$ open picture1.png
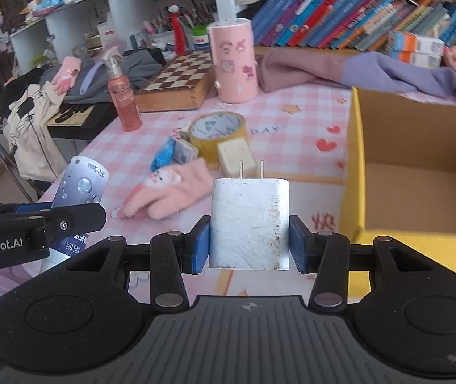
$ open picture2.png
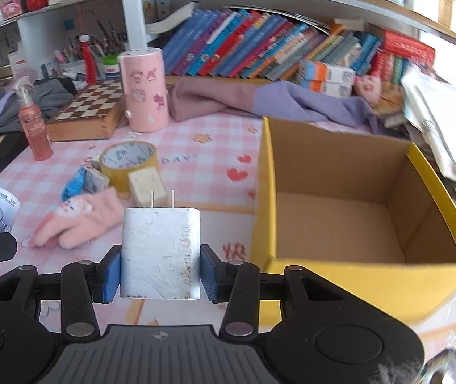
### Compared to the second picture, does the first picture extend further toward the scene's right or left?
left

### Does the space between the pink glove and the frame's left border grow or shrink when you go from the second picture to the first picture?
grow

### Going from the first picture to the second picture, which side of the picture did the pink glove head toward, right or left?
left

